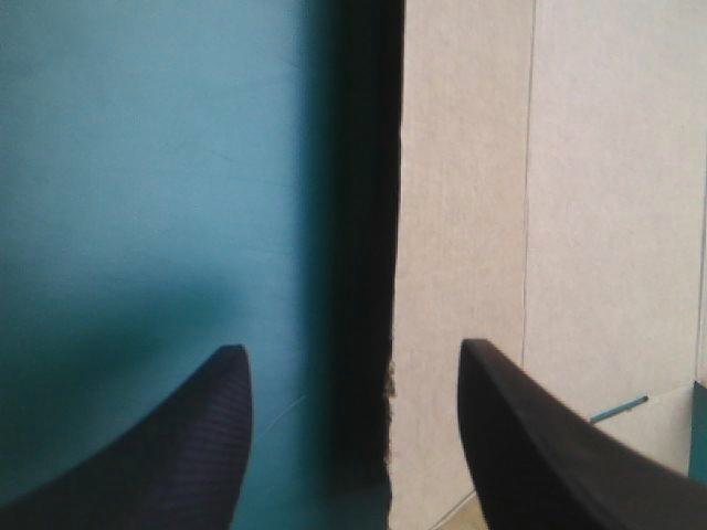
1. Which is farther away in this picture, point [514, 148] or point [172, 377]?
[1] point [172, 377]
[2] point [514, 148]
2
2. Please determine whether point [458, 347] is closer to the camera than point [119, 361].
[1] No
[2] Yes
1
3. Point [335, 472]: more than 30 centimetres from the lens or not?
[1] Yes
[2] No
2
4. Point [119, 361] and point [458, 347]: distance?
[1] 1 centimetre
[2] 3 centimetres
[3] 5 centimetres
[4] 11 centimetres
4
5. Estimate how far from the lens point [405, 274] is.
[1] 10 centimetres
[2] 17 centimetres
2
